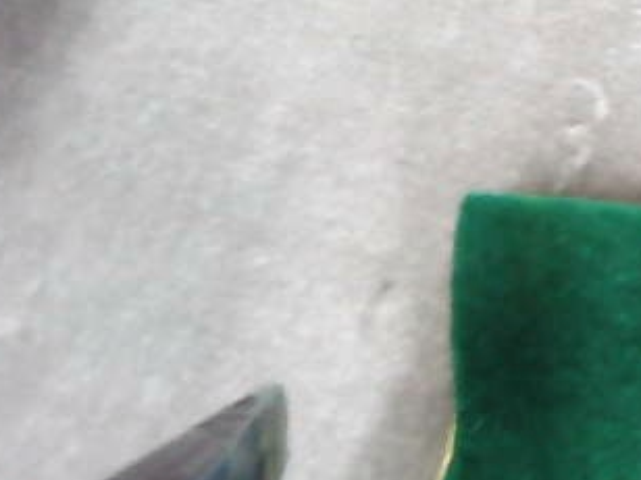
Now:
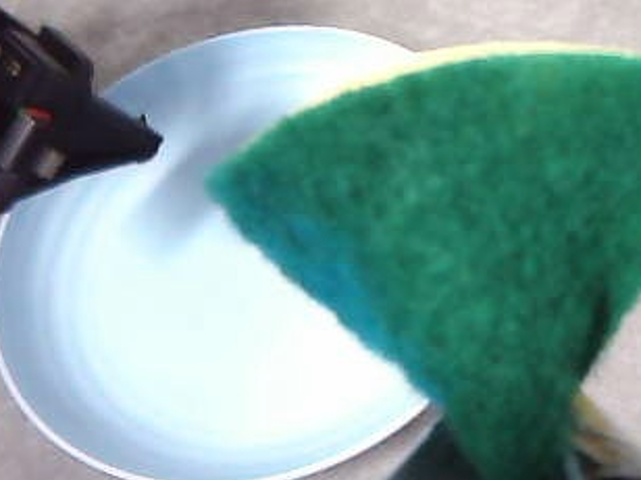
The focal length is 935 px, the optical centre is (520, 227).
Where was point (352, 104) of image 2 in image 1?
moved
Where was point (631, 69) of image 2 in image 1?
moved
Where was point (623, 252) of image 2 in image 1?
moved
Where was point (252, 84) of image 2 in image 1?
out of view
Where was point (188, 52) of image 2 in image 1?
out of view
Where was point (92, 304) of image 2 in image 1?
out of view
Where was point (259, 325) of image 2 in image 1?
out of view
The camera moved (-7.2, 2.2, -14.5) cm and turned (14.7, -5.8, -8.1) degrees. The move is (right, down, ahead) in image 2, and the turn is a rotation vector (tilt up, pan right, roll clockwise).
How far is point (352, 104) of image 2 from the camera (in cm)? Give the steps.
Match in image 1: it moved, so can't triangulate
Depth by eye ≈ 10.0 cm
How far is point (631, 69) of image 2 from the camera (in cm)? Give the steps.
Match in image 1: it moved, so can't triangulate
Depth by eye ≈ 10.6 cm
